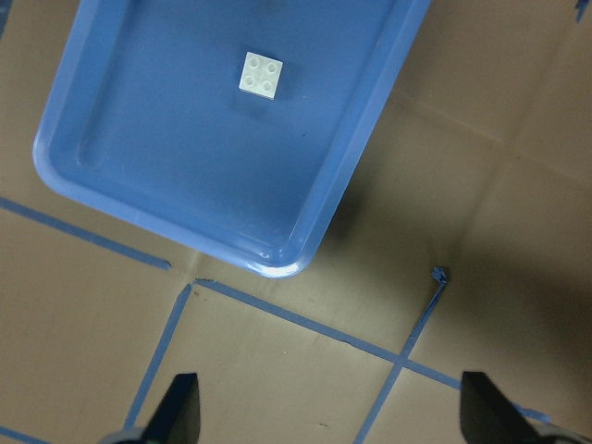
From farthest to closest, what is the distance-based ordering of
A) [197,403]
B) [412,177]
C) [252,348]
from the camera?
[252,348], [412,177], [197,403]

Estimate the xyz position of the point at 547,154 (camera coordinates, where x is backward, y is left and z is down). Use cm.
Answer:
(-44.4, -25.7, -6.9)

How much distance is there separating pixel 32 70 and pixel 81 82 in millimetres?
83

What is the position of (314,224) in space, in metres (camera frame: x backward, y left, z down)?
(-0.382, -0.013, 0.003)

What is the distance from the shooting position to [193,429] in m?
0.139

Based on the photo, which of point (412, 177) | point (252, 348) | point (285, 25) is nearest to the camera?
point (285, 25)

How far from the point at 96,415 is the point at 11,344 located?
122 millimetres

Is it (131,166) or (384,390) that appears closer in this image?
(131,166)

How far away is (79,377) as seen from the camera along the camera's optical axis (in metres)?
0.475

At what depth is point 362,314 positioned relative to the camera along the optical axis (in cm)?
47.2

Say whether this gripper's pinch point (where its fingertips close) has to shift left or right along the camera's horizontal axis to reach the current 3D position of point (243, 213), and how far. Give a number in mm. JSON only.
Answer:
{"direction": "left", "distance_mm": 70}

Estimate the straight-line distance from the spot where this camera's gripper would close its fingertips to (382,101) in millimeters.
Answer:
264

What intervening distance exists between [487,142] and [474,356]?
23.9 cm

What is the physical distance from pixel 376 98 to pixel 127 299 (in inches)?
12.91

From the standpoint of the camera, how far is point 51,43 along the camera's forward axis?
0.411 metres

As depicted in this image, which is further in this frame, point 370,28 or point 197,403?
point 370,28

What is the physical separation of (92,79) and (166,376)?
31.8 cm

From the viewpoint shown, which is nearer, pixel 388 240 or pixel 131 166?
pixel 131 166

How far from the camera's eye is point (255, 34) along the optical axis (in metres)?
0.411

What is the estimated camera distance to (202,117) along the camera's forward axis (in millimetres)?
425

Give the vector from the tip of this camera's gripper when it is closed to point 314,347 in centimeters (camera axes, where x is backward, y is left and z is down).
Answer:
(-31.7, -0.5, 8.2)

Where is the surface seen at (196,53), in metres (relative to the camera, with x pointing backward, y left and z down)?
(-0.413, 0.100, -0.163)

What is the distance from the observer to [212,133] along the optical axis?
428mm

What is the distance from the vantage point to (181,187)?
43.3cm

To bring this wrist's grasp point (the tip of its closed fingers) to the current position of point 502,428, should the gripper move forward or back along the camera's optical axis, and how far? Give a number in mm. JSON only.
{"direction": "back", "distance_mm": 46}

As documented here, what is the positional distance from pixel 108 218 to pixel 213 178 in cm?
11.7

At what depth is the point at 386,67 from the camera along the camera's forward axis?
35.8 cm
